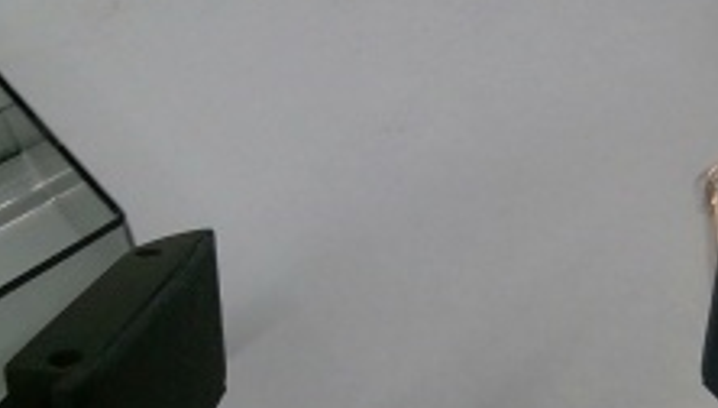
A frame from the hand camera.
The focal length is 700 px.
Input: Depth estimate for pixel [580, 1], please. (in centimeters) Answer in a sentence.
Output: The distance between the lens and pixel [580, 1] is 26.0 cm.
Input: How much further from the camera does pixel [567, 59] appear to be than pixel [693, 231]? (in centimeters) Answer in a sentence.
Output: Seen from the camera, pixel [567, 59] lies further off than pixel [693, 231] by about 4.0 cm.
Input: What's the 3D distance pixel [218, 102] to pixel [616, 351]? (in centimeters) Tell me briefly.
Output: Straight-line distance, pixel [218, 102] to pixel [616, 351]: 13.7 cm.
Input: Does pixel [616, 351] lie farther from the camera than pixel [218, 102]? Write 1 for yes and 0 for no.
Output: 0
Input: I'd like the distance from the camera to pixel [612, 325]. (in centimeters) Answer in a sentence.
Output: The distance between the lens and pixel [612, 325] is 18.3 cm.
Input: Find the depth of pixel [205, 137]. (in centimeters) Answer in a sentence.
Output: From where the picture was taken, pixel [205, 137] is about 21.3 cm away.
